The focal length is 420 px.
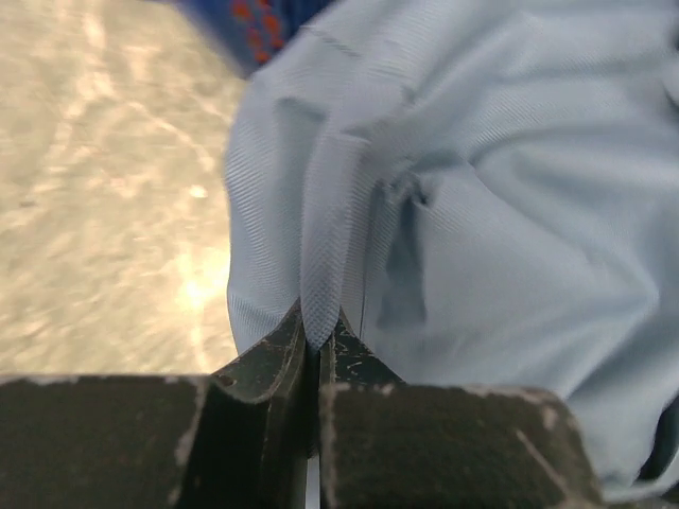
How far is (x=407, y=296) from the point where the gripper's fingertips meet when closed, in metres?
0.089

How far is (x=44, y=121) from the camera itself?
341mm

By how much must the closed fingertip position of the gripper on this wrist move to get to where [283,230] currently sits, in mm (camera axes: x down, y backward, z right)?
(-29, -25, -17)

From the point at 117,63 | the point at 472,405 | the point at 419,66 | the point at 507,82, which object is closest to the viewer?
the point at 472,405

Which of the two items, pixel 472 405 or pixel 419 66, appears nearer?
pixel 472 405

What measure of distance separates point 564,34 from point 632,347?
0.573 feet

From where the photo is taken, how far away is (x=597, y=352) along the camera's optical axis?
220 mm

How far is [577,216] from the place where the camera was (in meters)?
0.231

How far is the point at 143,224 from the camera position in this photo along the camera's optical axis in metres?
0.350

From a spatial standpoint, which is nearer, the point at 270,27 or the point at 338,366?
the point at 338,366

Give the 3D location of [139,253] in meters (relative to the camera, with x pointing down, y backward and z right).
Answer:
(-0.003, -0.351, -0.169)

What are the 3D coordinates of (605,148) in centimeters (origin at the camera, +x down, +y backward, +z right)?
(-6.1, -23.0, 14.9)

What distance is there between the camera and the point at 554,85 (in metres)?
0.226

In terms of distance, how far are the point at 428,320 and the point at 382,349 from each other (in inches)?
1.15

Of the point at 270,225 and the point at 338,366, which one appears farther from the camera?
the point at 270,225

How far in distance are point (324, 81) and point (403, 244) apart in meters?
0.092

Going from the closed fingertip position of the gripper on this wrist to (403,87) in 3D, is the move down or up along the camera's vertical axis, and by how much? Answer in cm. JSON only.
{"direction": "up", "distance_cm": 9.7}

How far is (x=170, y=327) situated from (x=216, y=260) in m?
0.071

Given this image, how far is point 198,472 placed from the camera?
0.108 feet

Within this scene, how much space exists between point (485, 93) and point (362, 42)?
72 millimetres

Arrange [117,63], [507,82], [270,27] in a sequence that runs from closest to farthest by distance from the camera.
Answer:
1. [507,82]
2. [270,27]
3. [117,63]

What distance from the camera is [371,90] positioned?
0.190 m

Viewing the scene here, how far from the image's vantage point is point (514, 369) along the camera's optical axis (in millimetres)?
221

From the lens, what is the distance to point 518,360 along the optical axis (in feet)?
0.727

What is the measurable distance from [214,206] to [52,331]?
0.176 m

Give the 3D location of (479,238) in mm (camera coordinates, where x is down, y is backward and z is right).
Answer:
(-10, -220, 75)

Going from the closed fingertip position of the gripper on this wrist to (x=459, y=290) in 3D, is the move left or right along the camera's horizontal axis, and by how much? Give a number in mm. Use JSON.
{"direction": "right", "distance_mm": 71}
